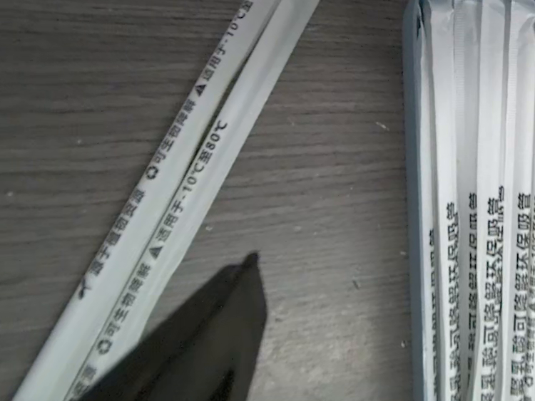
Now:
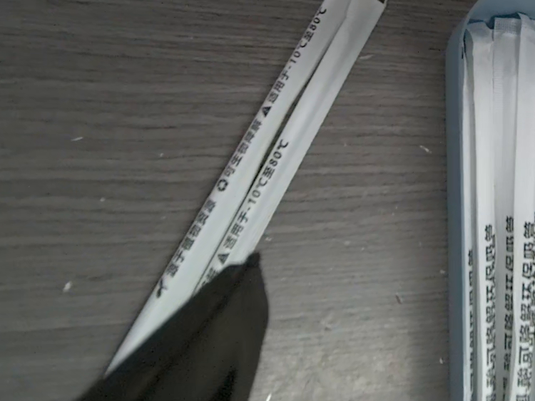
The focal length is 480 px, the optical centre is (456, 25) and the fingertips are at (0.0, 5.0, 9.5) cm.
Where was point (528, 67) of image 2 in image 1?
[490, 36]
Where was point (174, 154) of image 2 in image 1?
[95, 140]
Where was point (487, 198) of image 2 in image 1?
[449, 175]
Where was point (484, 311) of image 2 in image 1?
[447, 292]
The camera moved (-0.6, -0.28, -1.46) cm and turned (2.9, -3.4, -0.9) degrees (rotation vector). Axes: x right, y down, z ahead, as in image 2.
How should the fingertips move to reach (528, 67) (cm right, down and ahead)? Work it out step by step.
Match in image 1: (490, 36)
Lens distortion: small
Corrected for the turn = (490, 36) rotated by (-2.9, 3.4, 0.9) degrees = (519, 61)
Shift in x = 519 - 528 = -9 px, too small to triangulate
Estimated depth ≈ 21.8 cm
Right of the camera = (x - centre x) · depth / focal length = (528 - 456) · 21.8 / 480 = 3.3 cm
Down from the camera = (y - centre y) · depth / focal length = (67 - 25) · 21.8 / 480 = 1.9 cm
Offset = (right, down, depth) - fingertips = (3.3, 1.9, 21.8) - (0.0, 5.0, 9.5) = (3.3, -3.1, 12.3) cm
Would closing now pinch that exact spot? no
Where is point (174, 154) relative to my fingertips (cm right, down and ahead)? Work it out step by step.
Match in image 1: (95, 140)
Lens distortion: small
Corrected for the turn = (95, 140) rotated by (-2.9, 3.4, 0.9) degrees = (132, 155)
Shift in x = 132 - 174 = -42 px
Pixels from centre = 132 - 456 = -324 px
Depth = (focal length · move right - pixels from centre · move ahead) / shift = (480 · (-0.6) - (-324) · (-1.46)) / (-42) = (-288 - 473.04) / (-42) = -761.04 / (-42) = 18.1 cm
Right of the camera ≈ -10.7 cm
Down from the camera ≈ 4.6 cm
Offset = (right, down, depth) - fingertips = (-10.7, 4.6, 18.1) - (0.0, 5.0, 9.5) = (-10.7, -0.4, 8.6) cm
Would closing now pinch that exact spot? no
